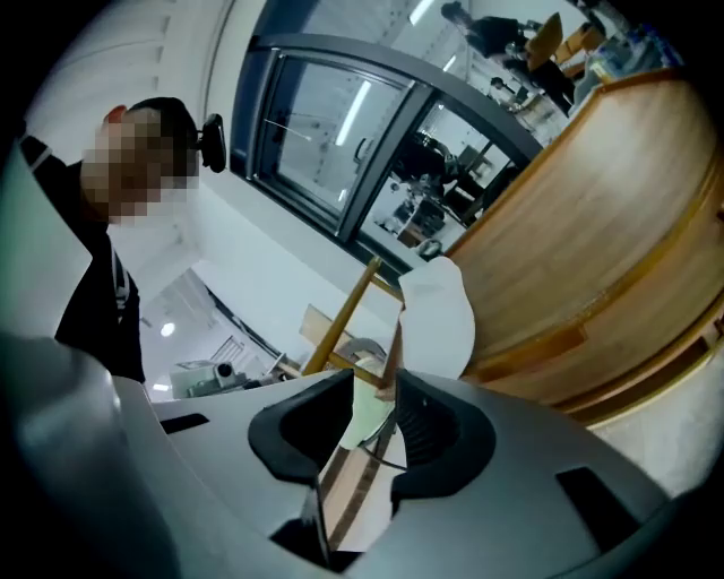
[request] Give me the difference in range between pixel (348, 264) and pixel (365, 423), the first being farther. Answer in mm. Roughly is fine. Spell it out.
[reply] Four hundred twenty-six millimetres.
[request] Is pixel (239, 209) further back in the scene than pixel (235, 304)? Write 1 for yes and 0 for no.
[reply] 0
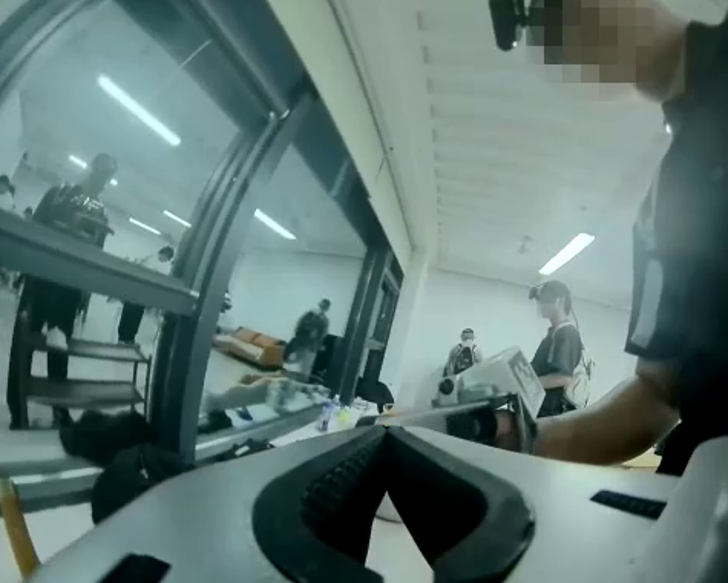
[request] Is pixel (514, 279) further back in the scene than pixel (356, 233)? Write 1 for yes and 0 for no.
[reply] 1
